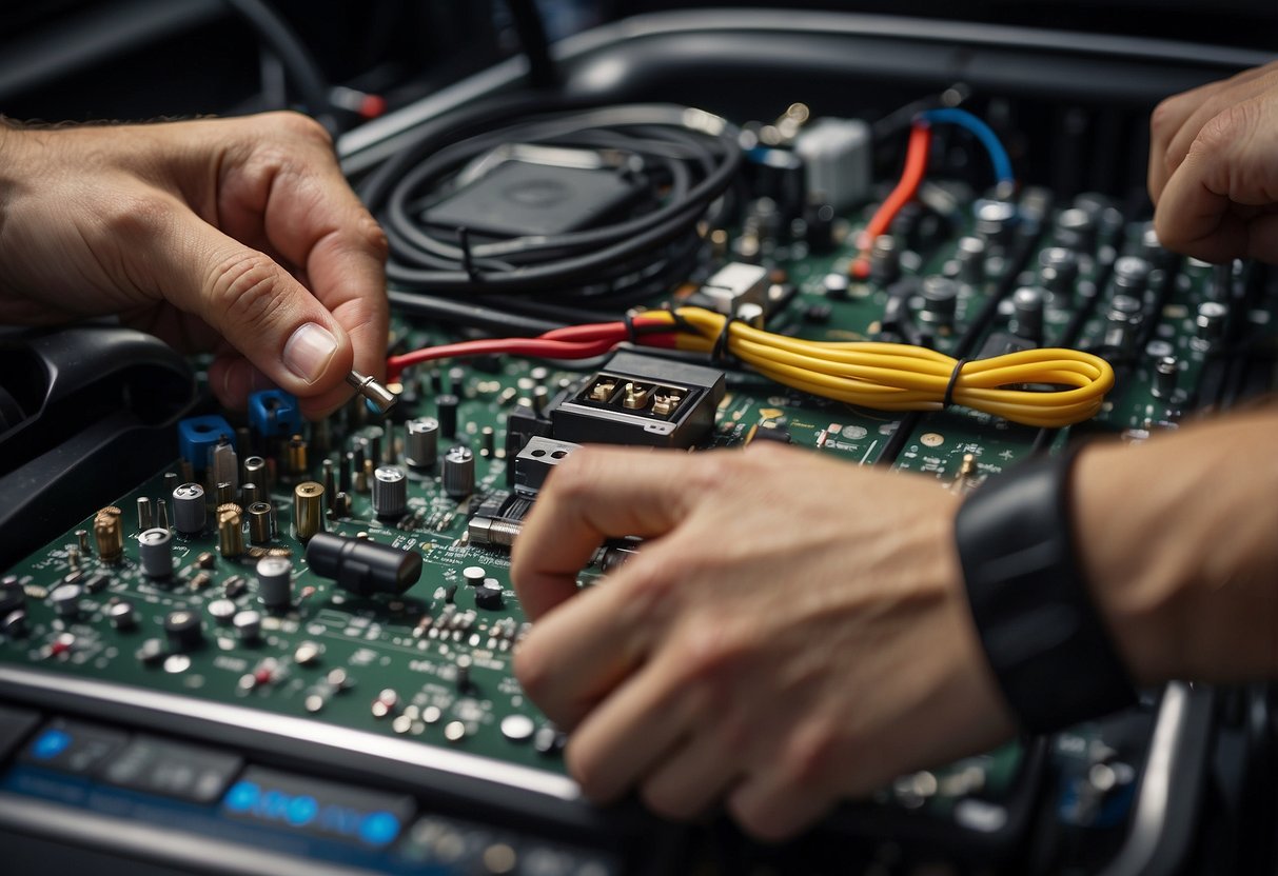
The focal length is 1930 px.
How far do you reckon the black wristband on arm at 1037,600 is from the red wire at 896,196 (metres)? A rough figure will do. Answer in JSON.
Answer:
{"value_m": 0.36}
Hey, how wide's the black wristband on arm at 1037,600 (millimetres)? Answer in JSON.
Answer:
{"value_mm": 27}
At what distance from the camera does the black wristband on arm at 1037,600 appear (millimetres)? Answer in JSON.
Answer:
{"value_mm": 446}
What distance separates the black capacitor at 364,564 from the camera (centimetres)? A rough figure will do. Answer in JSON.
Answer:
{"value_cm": 53}
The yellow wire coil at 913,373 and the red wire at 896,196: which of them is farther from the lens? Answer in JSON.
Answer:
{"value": "red wire"}
